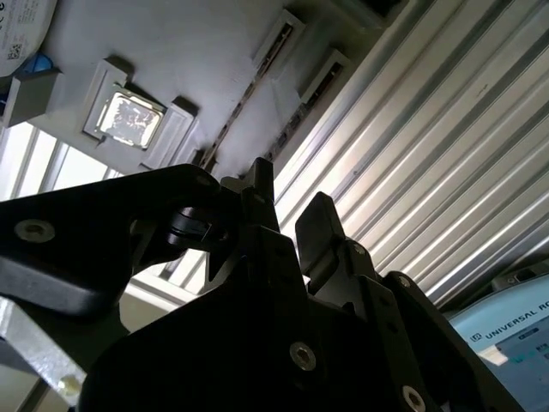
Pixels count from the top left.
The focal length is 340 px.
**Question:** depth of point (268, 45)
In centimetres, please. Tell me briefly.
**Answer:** The distance between the lens and point (268, 45) is 19.7 cm.

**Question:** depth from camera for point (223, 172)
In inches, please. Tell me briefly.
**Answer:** Relative to the camera, point (223, 172) sits at a depth of 9.9 in.

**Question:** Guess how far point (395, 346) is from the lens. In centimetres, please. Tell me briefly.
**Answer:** Point (395, 346) has a depth from the camera of 7.6 cm.

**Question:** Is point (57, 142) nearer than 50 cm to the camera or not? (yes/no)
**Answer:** yes

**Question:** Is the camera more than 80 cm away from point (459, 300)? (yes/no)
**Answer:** no

